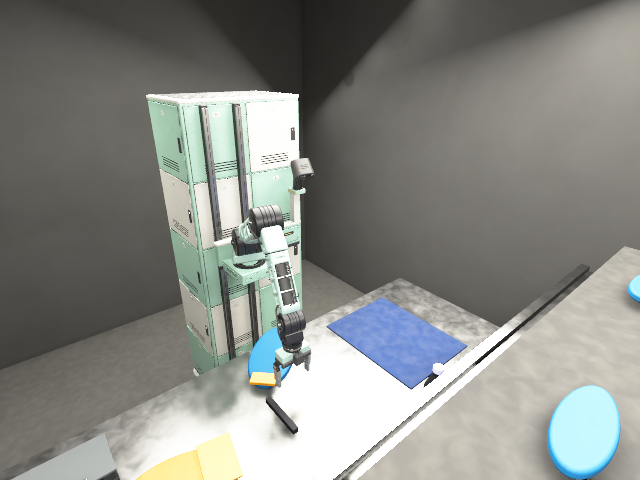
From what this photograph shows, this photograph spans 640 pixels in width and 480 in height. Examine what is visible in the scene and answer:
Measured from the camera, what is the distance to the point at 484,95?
2.114 meters

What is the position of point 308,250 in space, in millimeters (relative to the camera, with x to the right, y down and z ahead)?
(-118, 108, 3901)

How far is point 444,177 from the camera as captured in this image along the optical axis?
8.025 feet

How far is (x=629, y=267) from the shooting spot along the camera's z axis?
1195 millimetres

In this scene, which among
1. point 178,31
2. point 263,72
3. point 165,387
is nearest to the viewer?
point 165,387

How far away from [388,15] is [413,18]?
207 millimetres

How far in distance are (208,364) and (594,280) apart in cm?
174.9

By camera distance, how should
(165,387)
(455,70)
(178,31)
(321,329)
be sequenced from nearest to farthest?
(321,329) → (455,70) → (165,387) → (178,31)

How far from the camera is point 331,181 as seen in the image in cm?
333.1

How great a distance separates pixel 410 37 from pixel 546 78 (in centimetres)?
88.5

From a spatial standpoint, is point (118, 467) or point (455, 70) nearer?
point (118, 467)

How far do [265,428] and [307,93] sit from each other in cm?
278.8

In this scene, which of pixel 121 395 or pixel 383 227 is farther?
pixel 383 227

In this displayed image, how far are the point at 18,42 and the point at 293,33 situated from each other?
1852 mm

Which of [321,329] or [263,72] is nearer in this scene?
[321,329]

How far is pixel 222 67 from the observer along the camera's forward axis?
2.813 meters

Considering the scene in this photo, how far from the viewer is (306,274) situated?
3698 mm

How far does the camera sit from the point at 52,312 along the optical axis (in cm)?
261.2

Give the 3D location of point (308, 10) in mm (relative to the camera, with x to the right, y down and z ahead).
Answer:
(-91, -1813, 3004)

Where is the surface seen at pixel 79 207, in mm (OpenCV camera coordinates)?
(-1589, -215, 2513)

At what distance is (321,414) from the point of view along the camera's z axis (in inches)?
48.78

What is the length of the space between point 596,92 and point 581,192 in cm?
46.1

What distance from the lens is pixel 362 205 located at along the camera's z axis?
10.189 ft
